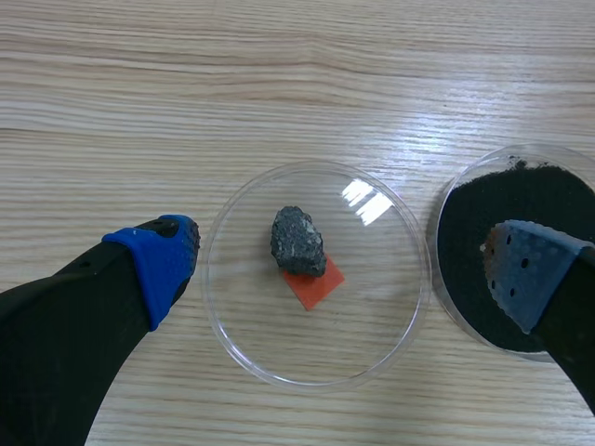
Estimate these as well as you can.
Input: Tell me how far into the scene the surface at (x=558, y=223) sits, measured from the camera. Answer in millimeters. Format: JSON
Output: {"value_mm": 166}
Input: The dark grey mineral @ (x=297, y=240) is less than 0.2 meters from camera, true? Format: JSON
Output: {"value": true}
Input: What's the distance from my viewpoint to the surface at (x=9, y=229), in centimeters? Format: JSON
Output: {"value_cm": 15.4}
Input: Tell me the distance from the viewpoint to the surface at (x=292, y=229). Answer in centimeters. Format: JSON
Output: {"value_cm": 13.9}
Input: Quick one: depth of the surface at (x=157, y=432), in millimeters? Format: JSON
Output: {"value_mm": 147}
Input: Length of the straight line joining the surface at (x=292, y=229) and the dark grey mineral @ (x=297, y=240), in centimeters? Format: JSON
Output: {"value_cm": 0.5}
